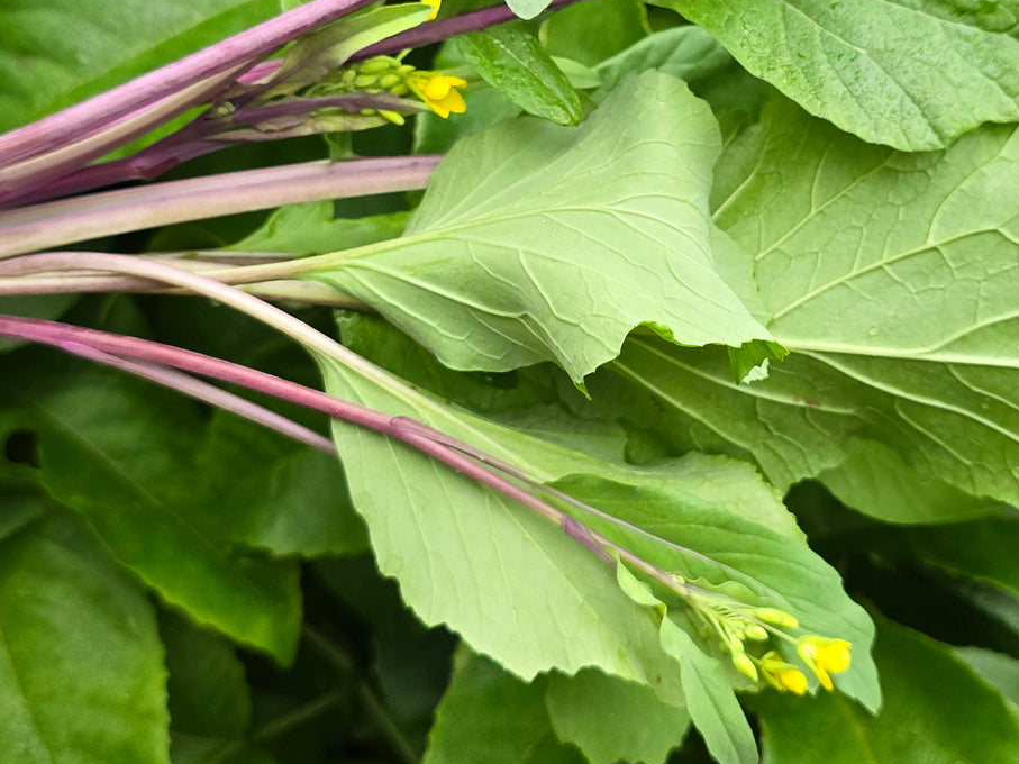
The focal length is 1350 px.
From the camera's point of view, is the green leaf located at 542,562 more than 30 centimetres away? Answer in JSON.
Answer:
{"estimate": false}
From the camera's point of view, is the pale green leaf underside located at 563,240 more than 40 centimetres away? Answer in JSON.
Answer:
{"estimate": false}
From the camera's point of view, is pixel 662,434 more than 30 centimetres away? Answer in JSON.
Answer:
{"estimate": false}
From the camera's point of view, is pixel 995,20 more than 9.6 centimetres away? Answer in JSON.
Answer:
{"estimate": true}
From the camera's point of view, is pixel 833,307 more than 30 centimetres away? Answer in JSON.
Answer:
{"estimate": false}
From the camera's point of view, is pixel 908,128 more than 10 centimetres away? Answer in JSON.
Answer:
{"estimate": true}
